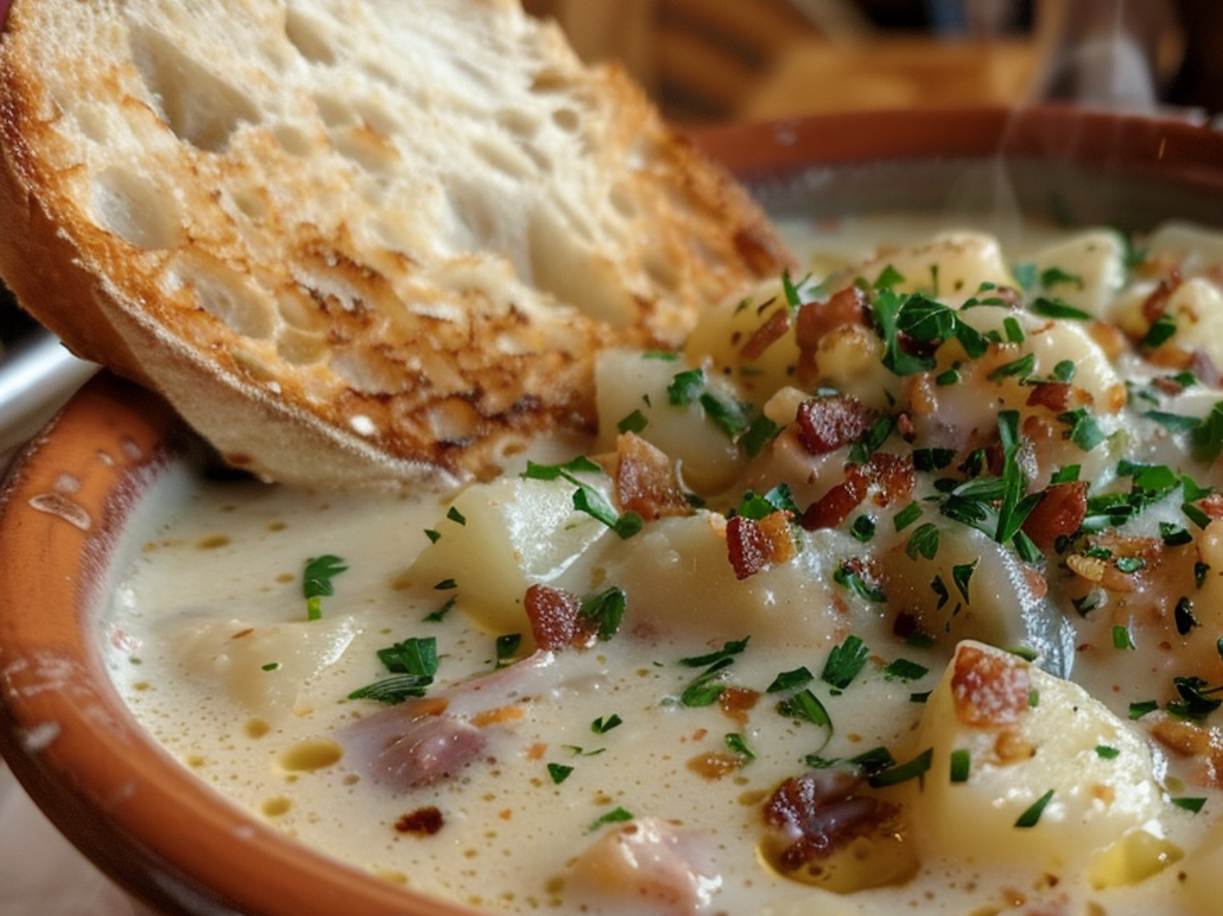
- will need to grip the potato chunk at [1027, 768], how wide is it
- Best guess: 1.9 centimeters.
